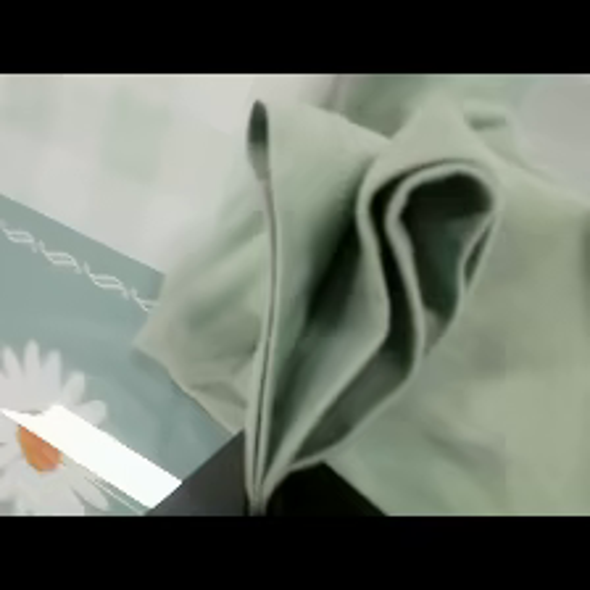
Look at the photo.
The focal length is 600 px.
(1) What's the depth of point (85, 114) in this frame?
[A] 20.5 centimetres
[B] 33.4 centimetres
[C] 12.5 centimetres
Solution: B
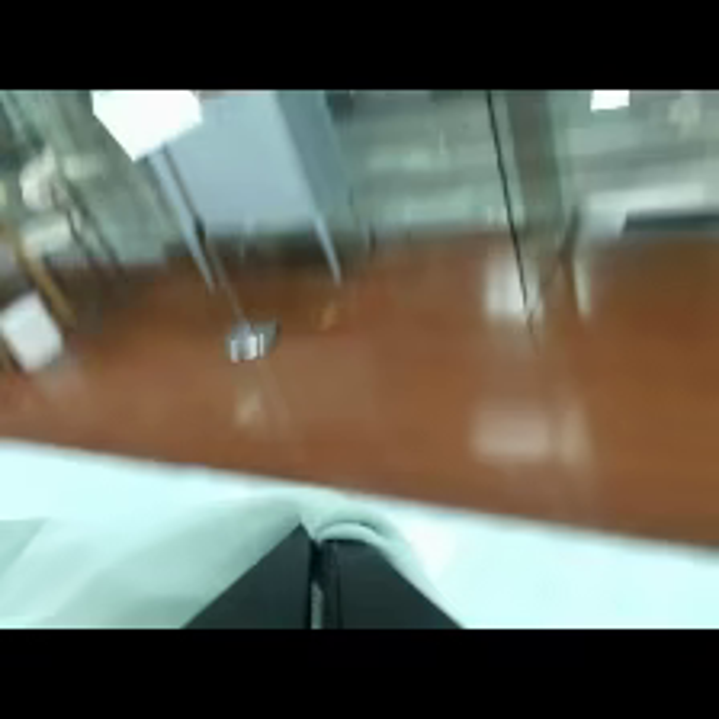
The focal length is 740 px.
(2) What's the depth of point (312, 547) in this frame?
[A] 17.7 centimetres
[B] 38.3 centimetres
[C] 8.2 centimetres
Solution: A
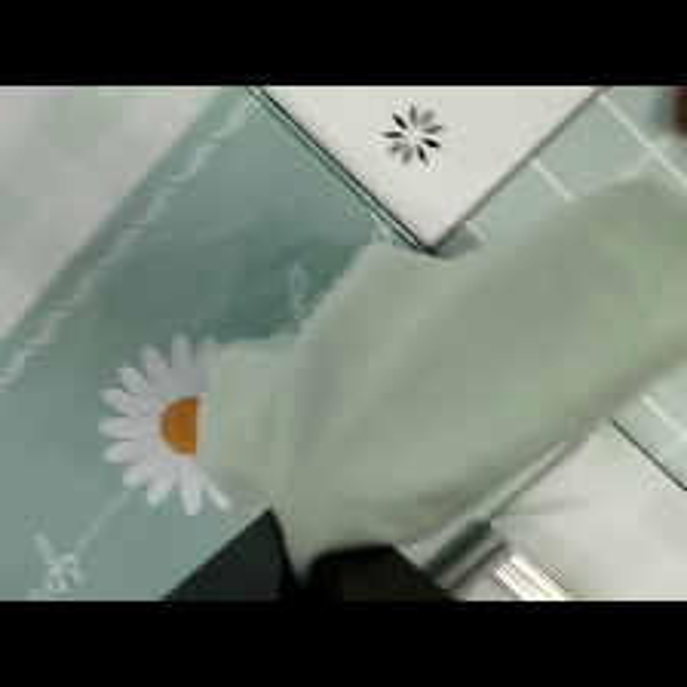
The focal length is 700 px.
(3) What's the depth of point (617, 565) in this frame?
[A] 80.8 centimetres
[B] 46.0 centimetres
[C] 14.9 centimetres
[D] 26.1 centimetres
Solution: B
